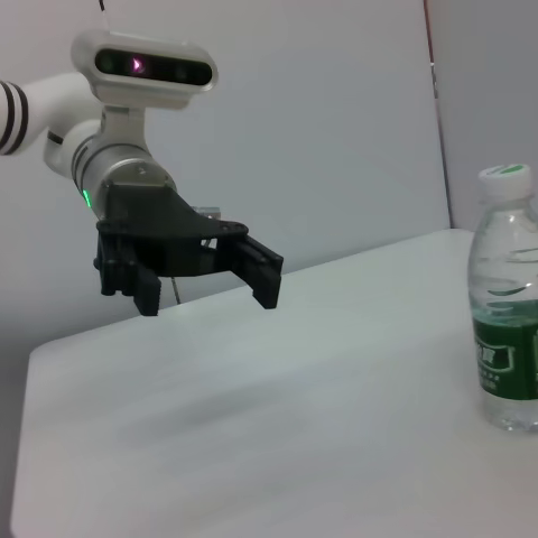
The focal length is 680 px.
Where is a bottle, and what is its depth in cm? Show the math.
Location: (516, 288)
Opposite edges: (505, 165), (529, 430)
Span in the image = sqrt((529 - 505)**2 + (430 - 165)**2) = 266 px
Real span ~ 17.6 cm
Distance from the camera = focal length * real span / span in the image = 680 * 17.6 / 266 = 45.0 cm
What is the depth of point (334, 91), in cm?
89.0
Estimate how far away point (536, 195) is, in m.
0.792
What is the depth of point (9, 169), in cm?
80.6
